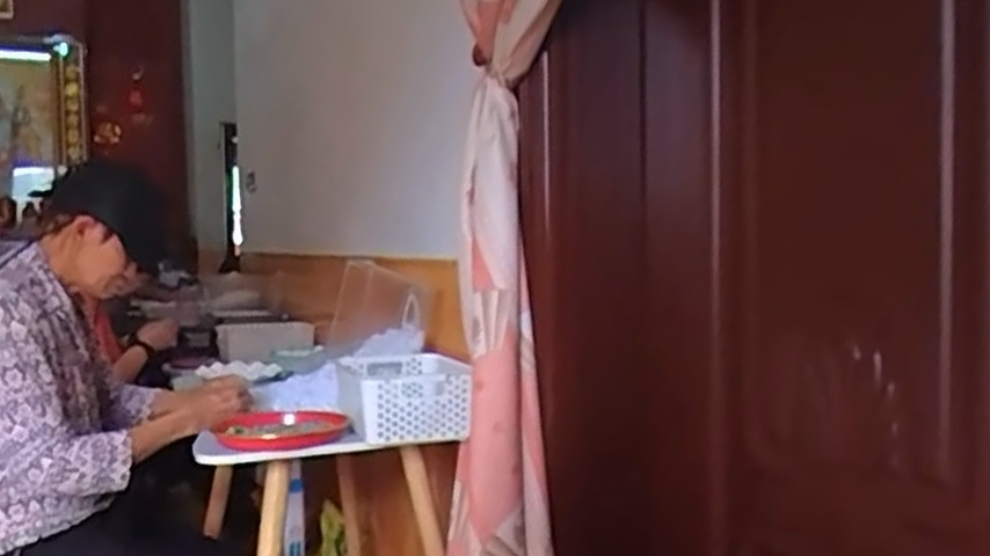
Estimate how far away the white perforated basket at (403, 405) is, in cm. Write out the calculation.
Opposite edges: (338, 399), (471, 399)
Actual size: about 23.3 cm
Size in the image = 471 - 338 = 133 px
Focal length: about 840 px
Depth = focal length * actual size / size in the image = 840 * 23.3 / 133 = 147.2 cm
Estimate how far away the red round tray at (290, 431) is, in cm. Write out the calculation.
Opposite edges: (214, 433), (349, 427)
Actual size: about 22.8 cm
Size in the image = sqrt((349 - 214)^2 + (433 - 427)^2) = 135 px
Depth = focal length * actual size / size in the image = 840 * 22.8 / 135 = 141.9 cm
